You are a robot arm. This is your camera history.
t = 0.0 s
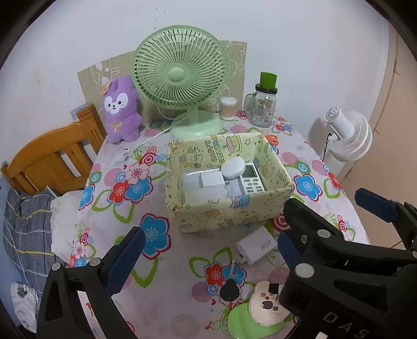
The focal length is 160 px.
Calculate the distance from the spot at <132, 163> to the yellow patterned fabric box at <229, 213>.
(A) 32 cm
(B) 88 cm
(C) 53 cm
(A) 32 cm
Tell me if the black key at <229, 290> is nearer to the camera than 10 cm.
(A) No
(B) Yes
(A) No
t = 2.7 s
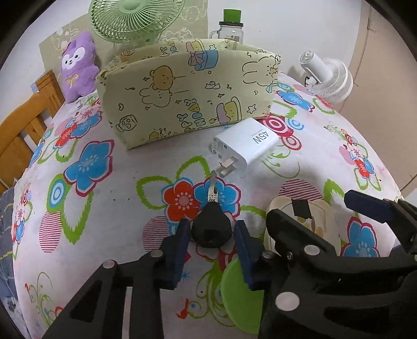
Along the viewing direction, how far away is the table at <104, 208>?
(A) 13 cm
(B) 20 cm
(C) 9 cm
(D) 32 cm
(A) 13 cm
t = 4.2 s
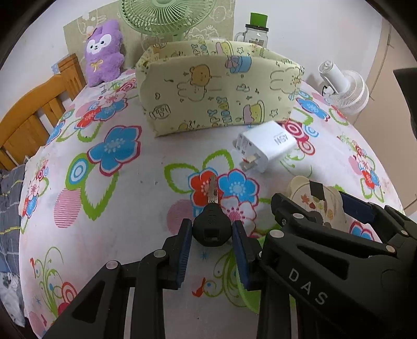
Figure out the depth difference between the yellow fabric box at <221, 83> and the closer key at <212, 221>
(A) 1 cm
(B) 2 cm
(B) 2 cm
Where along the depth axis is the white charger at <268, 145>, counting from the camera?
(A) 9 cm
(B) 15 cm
(B) 15 cm
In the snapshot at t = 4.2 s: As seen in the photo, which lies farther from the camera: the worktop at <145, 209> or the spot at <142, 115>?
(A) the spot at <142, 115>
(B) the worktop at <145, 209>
(A) the spot at <142, 115>
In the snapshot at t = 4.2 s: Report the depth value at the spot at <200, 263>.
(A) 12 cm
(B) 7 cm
(A) 12 cm
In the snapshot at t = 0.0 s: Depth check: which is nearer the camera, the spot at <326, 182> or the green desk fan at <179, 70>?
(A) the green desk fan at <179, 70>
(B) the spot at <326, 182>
(A) the green desk fan at <179, 70>
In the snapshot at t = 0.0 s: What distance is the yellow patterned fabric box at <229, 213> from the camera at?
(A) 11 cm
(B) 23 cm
(B) 23 cm
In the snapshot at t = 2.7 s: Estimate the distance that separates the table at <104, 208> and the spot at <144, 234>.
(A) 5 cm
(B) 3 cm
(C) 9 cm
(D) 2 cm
(A) 5 cm
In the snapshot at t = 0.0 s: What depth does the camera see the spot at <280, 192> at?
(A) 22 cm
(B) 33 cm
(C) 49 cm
(A) 22 cm
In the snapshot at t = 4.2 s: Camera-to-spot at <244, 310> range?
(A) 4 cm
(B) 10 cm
(B) 10 cm
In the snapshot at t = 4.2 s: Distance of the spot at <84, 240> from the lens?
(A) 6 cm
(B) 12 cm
(B) 12 cm
